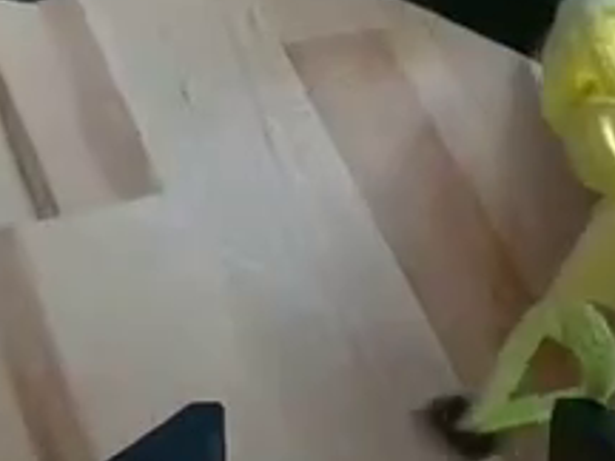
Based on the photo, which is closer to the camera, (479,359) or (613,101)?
(613,101)

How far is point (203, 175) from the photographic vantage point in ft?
0.666

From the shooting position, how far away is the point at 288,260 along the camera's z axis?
19.8 cm

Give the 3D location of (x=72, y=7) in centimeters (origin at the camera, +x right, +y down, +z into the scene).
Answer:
(-5.4, -5.1, 21.5)

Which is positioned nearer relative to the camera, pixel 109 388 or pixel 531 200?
pixel 109 388

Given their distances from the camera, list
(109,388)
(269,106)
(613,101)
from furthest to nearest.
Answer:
(269,106), (109,388), (613,101)

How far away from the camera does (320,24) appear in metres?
0.239

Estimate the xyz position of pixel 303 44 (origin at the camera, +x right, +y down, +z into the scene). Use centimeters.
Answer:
(-0.1, -4.6, 23.4)

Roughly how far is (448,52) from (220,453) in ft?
0.581

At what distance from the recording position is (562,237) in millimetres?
229

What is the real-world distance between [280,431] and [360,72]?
0.325 feet

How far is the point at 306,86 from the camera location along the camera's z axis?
8.92 inches

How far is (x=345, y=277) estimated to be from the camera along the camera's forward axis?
0.201 m

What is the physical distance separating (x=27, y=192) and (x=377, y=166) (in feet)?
0.264

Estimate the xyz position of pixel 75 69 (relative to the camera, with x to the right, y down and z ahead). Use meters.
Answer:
(-0.051, -0.035, 0.206)

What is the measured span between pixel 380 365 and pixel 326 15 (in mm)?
98

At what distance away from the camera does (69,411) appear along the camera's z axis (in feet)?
0.544

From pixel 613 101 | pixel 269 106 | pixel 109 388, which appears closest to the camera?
pixel 613 101

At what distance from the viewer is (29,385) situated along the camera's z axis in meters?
0.166

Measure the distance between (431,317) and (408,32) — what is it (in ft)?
0.279

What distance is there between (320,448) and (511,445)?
4.3 centimetres

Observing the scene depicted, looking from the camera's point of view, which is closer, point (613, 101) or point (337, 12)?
point (613, 101)

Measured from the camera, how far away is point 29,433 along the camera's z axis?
16.1 cm
